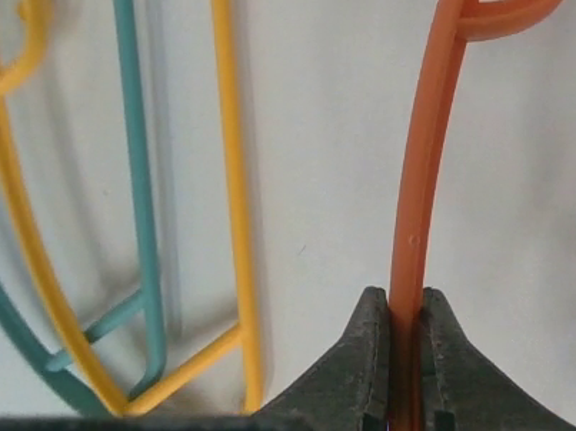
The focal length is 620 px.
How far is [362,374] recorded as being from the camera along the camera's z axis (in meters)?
0.090

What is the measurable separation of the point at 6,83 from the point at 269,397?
155mm

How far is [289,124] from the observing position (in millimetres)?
227

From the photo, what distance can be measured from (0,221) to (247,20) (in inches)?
5.33

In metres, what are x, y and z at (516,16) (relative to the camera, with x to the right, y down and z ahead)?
(0.047, -0.042, 0.122)

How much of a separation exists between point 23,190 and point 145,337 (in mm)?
75

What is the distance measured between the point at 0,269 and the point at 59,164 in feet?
0.178

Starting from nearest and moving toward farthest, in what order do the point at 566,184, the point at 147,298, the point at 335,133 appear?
1. the point at 566,184
2. the point at 335,133
3. the point at 147,298

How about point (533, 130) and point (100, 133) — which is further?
point (100, 133)

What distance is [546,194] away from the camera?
0.195m

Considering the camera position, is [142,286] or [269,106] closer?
[269,106]

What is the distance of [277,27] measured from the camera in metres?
0.223

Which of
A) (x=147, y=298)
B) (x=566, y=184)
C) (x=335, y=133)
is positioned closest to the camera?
(x=566, y=184)

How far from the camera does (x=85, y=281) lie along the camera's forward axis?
268mm

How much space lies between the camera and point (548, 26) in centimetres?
18.8

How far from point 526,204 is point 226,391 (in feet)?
0.450

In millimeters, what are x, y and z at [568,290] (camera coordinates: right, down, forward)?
(95, 26, 196)

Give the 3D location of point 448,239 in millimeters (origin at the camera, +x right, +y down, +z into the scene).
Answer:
(56, 8, 210)

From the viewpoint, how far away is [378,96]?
8.38 inches

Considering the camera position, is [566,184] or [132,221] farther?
[132,221]

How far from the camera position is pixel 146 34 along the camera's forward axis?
0.243m

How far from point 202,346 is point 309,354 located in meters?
0.044

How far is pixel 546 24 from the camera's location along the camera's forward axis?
188 millimetres
